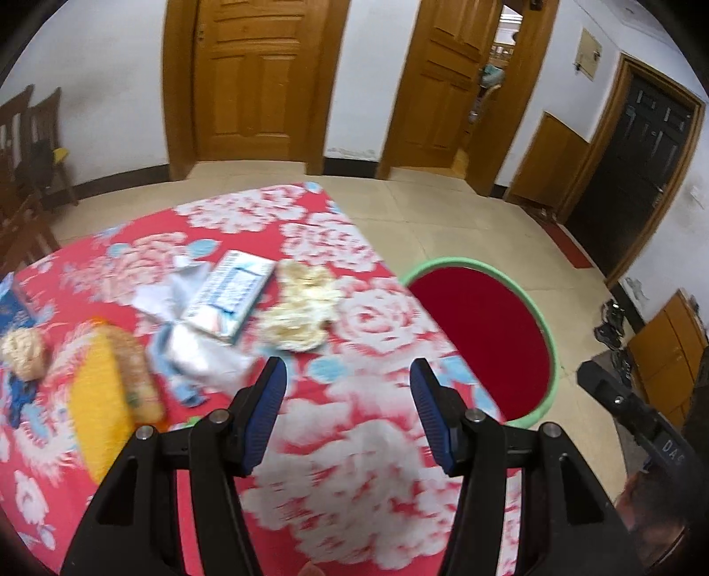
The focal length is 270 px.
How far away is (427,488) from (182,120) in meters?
1.93

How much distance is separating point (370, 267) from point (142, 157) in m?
1.79

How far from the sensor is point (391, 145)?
1.52m

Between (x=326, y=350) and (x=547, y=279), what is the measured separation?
166.0 centimetres

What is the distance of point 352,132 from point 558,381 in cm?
159.4

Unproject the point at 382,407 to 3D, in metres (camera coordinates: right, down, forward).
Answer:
(0.023, 0.087, 0.192)

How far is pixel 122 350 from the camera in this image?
15.0 centimetres

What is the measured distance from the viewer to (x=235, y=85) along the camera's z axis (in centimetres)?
120.8

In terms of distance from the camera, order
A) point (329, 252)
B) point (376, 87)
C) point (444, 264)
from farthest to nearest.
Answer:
point (376, 87) → point (444, 264) → point (329, 252)

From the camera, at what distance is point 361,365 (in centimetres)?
21.4

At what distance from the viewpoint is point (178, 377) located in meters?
0.16

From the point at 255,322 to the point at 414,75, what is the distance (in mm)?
1637

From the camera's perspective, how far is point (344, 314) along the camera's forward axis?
0.24 meters

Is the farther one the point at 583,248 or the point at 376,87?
the point at 583,248

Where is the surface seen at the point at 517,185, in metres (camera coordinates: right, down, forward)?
(1.399, -0.900, 1.853)

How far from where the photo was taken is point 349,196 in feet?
4.83

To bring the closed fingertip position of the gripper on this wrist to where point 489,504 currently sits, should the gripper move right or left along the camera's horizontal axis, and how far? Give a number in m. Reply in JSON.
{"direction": "right", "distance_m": 0.031}

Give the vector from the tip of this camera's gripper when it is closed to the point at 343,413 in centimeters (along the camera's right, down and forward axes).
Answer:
(-0.6, 5.3, 5.5)

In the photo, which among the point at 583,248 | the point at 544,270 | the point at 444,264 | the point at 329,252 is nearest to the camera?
the point at 329,252

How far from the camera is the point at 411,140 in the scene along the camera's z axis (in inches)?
70.10

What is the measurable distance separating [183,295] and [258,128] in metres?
1.73

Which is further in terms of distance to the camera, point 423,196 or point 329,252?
point 423,196

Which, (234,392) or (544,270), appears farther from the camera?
(544,270)

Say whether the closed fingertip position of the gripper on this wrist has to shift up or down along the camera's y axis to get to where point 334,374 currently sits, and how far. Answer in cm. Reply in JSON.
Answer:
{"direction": "down", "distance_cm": 2.8}

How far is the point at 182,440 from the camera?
0.212ft

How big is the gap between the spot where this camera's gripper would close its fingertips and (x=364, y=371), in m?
0.09

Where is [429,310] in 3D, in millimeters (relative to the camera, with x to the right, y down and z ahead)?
(120, 27, 409)
